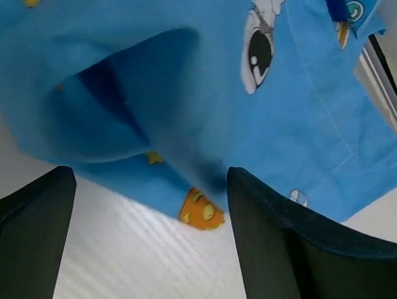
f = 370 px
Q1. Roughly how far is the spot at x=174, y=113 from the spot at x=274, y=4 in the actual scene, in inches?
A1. 3.2

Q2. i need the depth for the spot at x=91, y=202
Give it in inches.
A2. 6.9

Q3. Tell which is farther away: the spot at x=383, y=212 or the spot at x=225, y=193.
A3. spot at x=383, y=212

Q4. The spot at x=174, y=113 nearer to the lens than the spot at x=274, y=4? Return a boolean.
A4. true

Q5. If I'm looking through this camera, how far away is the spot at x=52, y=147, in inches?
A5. 4.6

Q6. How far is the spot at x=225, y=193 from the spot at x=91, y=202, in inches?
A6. 2.6

